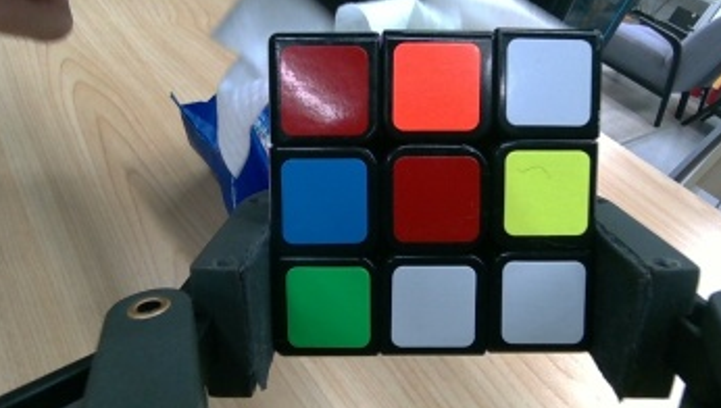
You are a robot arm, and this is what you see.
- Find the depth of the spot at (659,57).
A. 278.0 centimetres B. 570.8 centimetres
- A
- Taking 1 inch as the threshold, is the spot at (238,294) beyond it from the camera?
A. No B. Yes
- B
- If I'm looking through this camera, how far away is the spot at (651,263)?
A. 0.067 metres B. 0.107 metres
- A
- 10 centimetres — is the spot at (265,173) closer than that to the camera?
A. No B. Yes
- A
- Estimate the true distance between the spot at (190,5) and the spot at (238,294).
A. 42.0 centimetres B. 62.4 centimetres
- A
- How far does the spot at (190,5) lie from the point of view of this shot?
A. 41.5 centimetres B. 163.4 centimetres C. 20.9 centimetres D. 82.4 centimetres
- A
